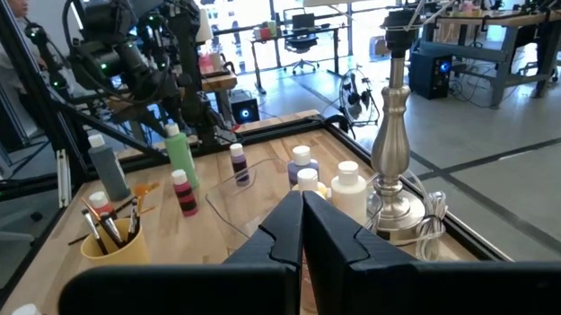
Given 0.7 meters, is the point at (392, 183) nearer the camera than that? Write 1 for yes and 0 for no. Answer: 1
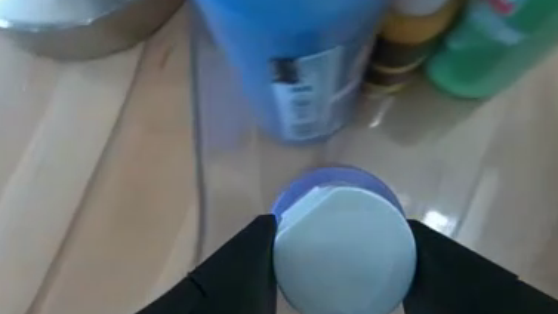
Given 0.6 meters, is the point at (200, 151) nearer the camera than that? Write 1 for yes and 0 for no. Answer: 1
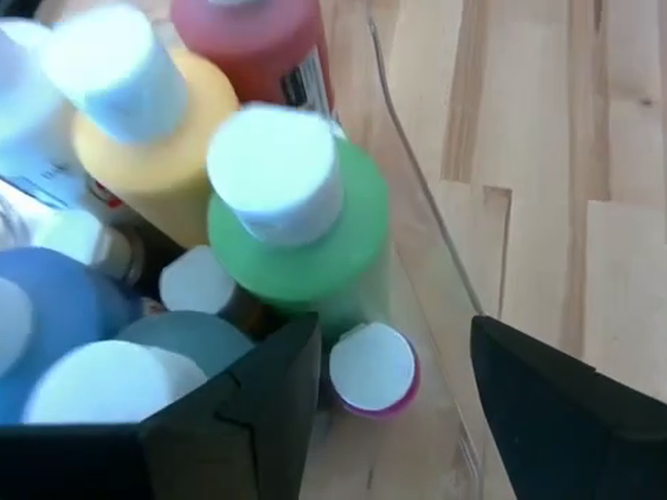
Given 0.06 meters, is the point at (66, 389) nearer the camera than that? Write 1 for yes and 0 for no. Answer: 0
